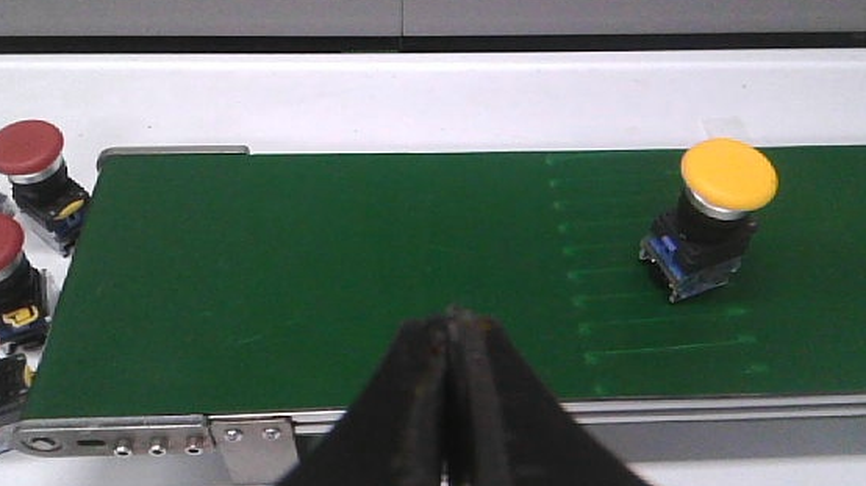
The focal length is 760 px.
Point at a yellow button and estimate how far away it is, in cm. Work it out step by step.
Position in the image: (727, 172)
Opposite edges: (686, 153), (773, 196)
Span in the image = sqrt((773 - 686)**2 + (196 - 153)**2) = 97 px
True span ~ 3.9 cm
Distance = focal length * true span / span in the image = 760 * 3.9 / 97 = 30.6 cm
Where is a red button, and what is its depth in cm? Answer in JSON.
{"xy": [22, 149], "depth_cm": 40.1}
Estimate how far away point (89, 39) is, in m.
0.56
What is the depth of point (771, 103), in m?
0.56
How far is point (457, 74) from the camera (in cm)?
56.6
